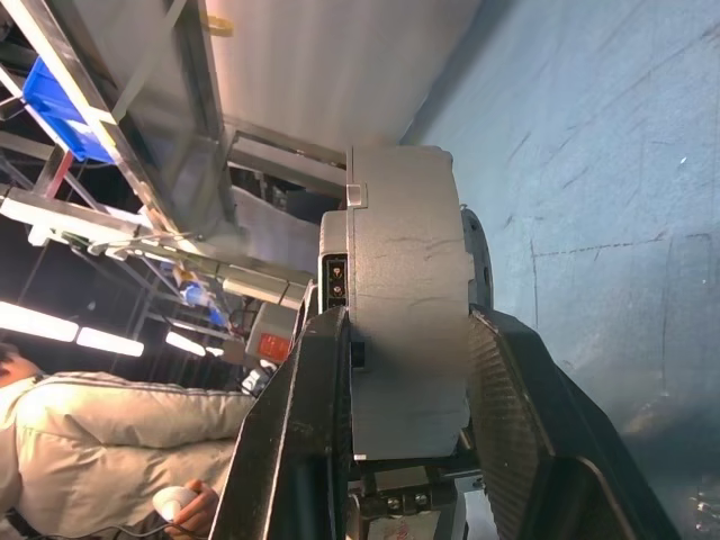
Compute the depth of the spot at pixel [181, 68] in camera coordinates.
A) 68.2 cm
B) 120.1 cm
A)
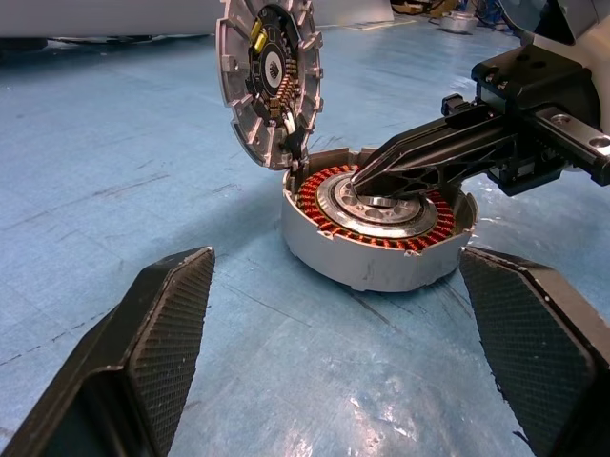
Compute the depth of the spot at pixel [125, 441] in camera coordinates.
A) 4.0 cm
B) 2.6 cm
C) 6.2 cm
C)
